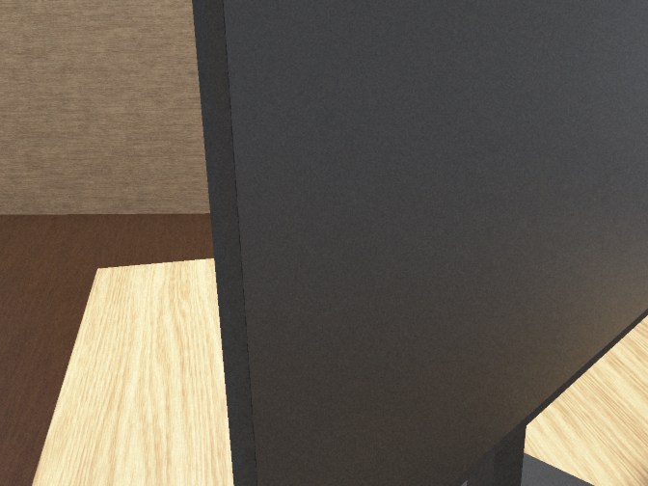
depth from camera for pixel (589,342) Approx. 68.3 cm.
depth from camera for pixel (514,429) Approx. 59.9 cm.
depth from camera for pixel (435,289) Approx. 44.9 cm.
